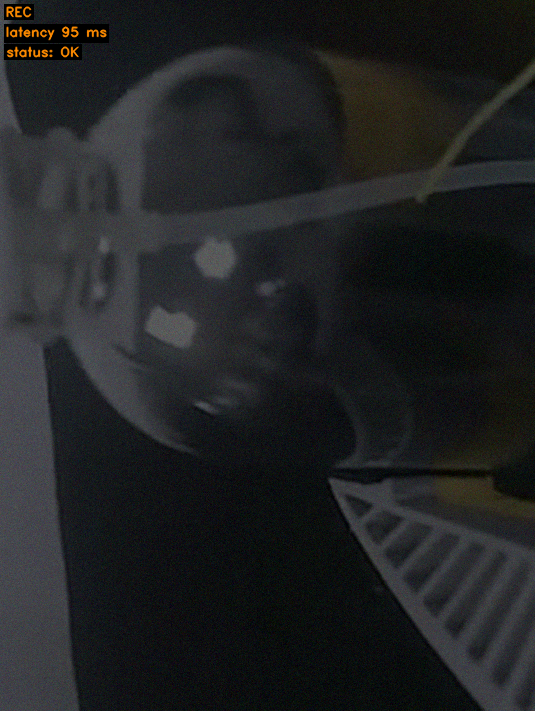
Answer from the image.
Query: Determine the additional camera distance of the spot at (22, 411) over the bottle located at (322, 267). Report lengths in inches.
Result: About 40.8 inches.
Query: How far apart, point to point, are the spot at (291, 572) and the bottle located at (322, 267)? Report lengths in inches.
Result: About 6.8 inches.
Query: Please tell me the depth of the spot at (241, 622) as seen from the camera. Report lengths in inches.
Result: About 11.3 inches.
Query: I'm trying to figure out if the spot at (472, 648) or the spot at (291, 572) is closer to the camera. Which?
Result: The spot at (472, 648).
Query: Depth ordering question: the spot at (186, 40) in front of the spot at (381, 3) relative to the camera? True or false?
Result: False.
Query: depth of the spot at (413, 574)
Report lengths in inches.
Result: About 4.4 inches.
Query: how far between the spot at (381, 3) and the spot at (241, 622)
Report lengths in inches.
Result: About 6.8 inches.
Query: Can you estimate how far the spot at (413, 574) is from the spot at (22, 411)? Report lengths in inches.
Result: About 42.4 inches.
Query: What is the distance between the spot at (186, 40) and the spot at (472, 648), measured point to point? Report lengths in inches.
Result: About 12.6 inches.
